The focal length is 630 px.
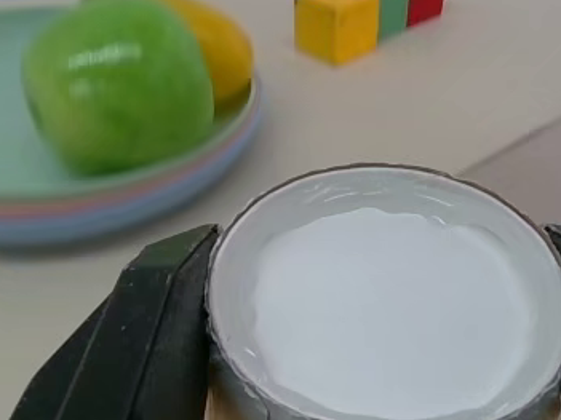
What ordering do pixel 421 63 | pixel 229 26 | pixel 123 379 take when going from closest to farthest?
pixel 123 379
pixel 229 26
pixel 421 63

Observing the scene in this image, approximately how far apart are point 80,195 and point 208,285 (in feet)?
0.561

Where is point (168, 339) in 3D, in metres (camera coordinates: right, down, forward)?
(-0.013, 0.015, 0.074)

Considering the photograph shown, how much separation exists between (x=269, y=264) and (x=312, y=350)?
0.056 ft

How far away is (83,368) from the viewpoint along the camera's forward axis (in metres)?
0.068

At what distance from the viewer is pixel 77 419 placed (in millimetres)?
63

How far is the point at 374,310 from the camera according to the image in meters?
0.089

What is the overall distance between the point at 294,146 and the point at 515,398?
0.265 meters

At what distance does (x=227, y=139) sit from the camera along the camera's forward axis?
284 mm

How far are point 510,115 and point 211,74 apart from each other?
0.170 meters

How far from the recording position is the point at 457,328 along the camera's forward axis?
0.086 m

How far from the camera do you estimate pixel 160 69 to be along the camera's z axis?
25.1cm

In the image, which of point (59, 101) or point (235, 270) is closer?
point (235, 270)

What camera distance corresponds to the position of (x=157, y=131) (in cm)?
25.6

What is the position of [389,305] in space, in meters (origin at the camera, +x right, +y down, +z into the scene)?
(0.016, 0.014, 0.090)

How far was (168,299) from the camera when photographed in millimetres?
78

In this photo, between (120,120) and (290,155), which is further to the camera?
(290,155)

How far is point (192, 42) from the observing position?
26.1 cm

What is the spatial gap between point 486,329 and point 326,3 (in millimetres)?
337

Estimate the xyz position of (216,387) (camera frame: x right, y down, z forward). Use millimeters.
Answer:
(-9, 25, 89)

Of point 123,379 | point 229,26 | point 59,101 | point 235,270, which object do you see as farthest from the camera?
point 229,26

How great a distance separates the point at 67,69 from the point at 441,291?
19.5cm

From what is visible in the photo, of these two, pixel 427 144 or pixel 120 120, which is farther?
pixel 427 144
